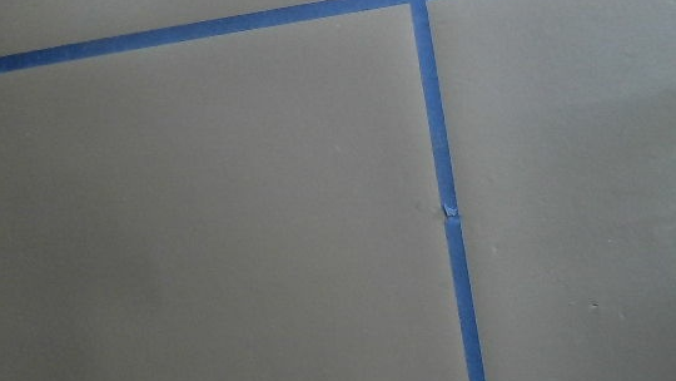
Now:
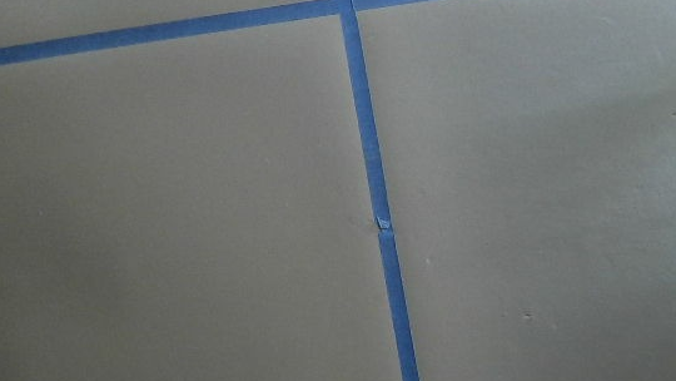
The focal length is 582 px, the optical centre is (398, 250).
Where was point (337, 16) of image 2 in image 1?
[407, 6]
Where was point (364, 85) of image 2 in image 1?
[433, 74]
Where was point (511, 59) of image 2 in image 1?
[581, 46]
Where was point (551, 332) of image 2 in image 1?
[619, 323]
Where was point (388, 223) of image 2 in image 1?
[455, 211]
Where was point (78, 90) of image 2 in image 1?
[158, 81]
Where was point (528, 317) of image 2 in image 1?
[596, 307]
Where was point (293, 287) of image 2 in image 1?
[361, 273]
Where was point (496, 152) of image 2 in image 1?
[565, 140]
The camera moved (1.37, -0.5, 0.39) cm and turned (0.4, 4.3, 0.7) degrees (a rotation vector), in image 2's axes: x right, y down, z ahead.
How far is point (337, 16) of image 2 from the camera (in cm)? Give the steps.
Same point in image 1: (407, 6)
Lens distortion: small
With the camera's turn undone = (407, 6) rotated by (-0.4, -4.3, -0.7) degrees = (360, 10)
Parallax in x = 360 - 337 = 23 px
Pixels from centre = 360 - 398 = -38 px
Depth = (focal length · move right - pixels from centre · move ahead) / parallax = (582 · 1.37 - (-38) · 0.39) / 23 = (797.34 - (-14.82)) / 23 = 812.16 / 23 = 35.3 cm
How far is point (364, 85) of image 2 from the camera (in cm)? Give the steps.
Same point in image 1: (433, 74)
Lens distortion: small
With the camera's turn undone = (433, 74) rotated by (-0.4, -4.3, -0.7) degrees = (387, 79)
Parallax in x = 387 - 364 = 23 px
Pixels from centre = 387 - 398 = -11 px
Depth = (focal length · move right - pixels from centre · move ahead) / parallax = (582 · 1.37 - (-11) · 0.39) / 23 = (797.34 - (-4.29)) / 23 = 801.63 / 23 = 34.9 cm
